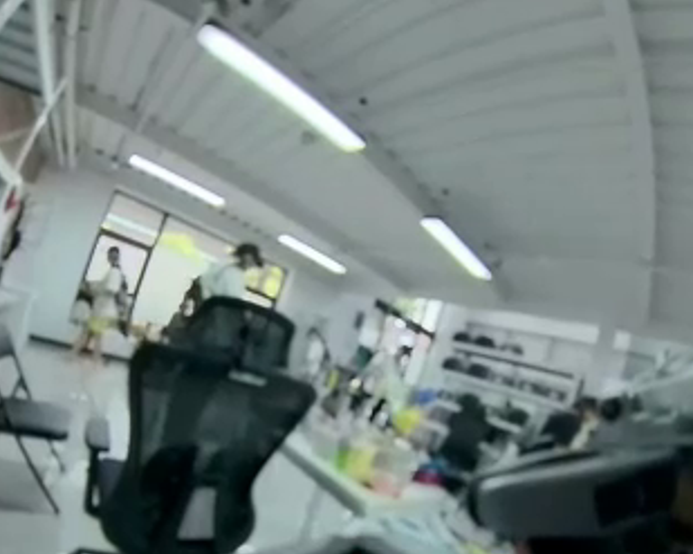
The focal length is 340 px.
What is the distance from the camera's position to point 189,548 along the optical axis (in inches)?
27.20

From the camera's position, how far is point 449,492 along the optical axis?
3.291 feet

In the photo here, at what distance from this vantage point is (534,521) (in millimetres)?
109

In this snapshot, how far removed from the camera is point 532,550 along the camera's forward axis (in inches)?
5.58

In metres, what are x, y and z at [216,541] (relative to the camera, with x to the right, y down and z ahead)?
(-0.375, 0.712, 0.712)

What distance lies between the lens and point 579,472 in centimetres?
11.3

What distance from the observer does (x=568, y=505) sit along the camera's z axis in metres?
0.107

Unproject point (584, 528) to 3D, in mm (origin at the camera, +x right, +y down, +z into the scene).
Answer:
(105, 101, 100)

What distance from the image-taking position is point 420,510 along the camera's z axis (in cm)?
82.8

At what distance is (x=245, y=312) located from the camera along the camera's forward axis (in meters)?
0.825

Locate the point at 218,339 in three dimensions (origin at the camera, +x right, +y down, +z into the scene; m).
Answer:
(-0.312, 0.143, 0.787)

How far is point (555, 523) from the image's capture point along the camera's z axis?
0.105 m
